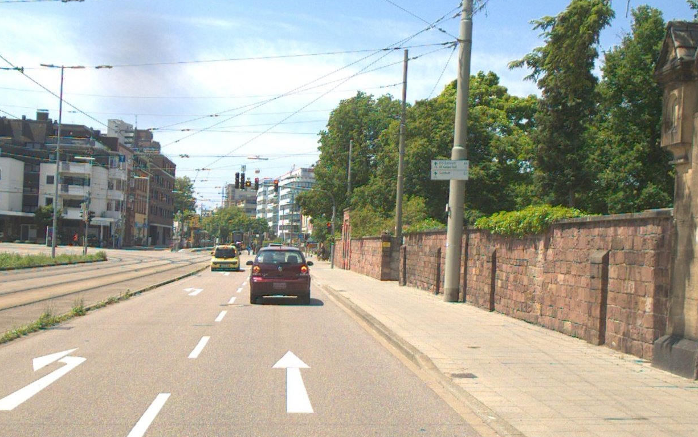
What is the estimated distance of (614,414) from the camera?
8.44 metres

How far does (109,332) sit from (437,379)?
7.09 meters

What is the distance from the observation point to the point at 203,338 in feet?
48.3

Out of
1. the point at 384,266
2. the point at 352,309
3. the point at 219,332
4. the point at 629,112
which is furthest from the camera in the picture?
the point at 629,112

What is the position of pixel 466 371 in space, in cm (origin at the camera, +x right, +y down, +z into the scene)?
(145, 179, 1139)

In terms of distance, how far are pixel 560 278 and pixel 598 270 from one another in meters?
2.26

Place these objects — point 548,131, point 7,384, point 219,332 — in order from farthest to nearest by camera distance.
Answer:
1. point 548,131
2. point 219,332
3. point 7,384

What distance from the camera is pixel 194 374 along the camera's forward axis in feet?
35.2

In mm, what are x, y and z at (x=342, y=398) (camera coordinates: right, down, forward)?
(-70, 1733, 9269)

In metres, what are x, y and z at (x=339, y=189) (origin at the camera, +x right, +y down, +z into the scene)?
(-0.81, -2.28, 76.44)

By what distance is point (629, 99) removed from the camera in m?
56.2

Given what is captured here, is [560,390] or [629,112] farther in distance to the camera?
[629,112]

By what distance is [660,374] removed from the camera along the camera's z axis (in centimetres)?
1091

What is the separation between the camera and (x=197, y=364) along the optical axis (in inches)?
456

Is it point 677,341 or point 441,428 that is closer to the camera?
point 441,428

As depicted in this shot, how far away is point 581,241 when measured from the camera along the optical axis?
15854 millimetres

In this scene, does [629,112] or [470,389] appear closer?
[470,389]

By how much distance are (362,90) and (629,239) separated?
67581mm

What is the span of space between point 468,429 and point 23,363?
247 inches

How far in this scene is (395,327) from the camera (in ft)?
52.7

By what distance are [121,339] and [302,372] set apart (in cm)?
474

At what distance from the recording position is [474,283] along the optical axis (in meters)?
24.0

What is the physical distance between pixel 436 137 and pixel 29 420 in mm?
56464
